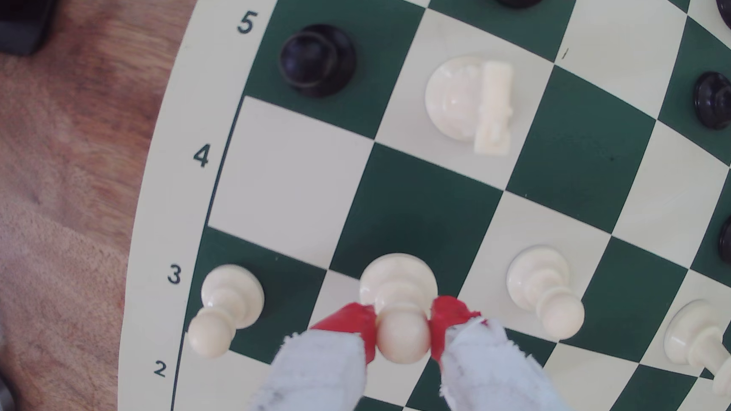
- Give me the range from the camera to the spot at pixel (395, 195). [inches] Format: JSON
- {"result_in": 5}
- Work out how far the spot at pixel (252, 96) is from the spot at pixel (98, 268). [inches] Format: JSON
- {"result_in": 3}
- the spot at pixel (496, 255) further from lens than the spot at pixel (203, 339)
Format: JSON
- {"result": true}
- camera to the spot at pixel (4, 36) distance pls
[inches] Format: JSON
- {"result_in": 5}
- I want to know how far the spot at pixel (98, 268) is from the camera. [inches] Format: JSON
- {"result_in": 6}
